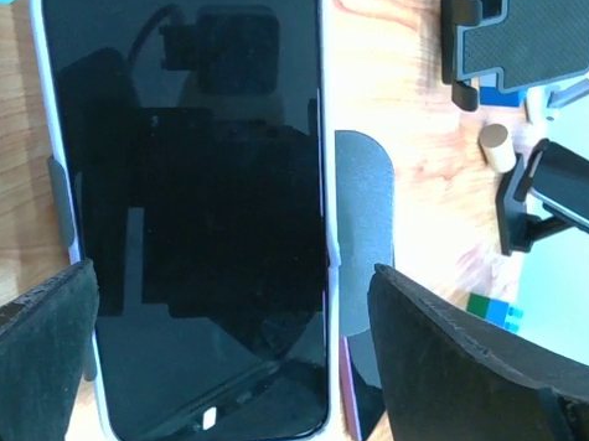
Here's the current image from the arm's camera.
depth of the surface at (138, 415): 6 inches
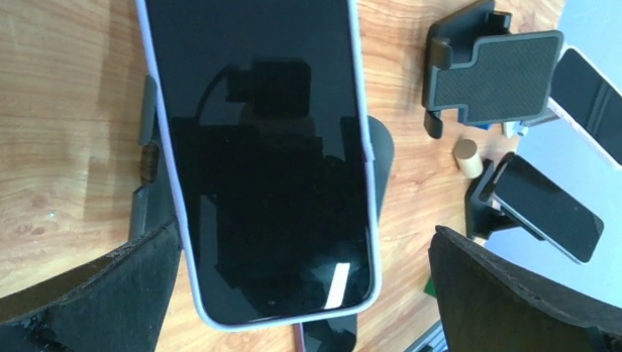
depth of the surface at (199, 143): 6 inches
